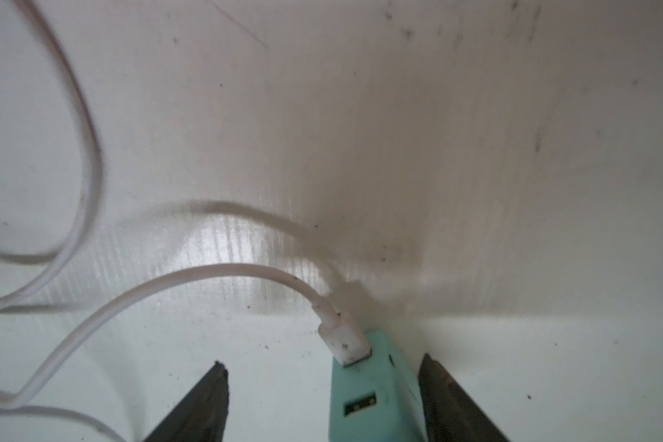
Input: Determine whether the teal plastic charging adapter is positioned to the right of the gripper in the frame.
[A] Yes
[B] No
Output: [A]
